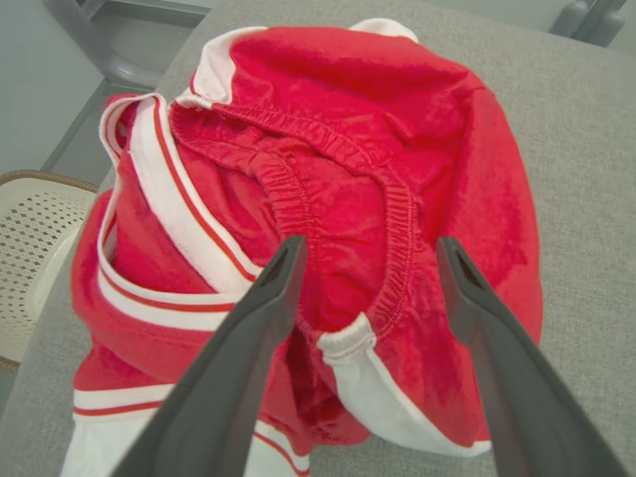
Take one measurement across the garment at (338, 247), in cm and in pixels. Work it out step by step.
Real span ~ 22.4 cm
Edge pixels: (77, 247), (538, 247)
Span in pixels = 538 - 77 = 461 px
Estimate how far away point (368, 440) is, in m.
0.181
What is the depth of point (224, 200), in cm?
16.3
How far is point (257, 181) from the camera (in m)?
0.159
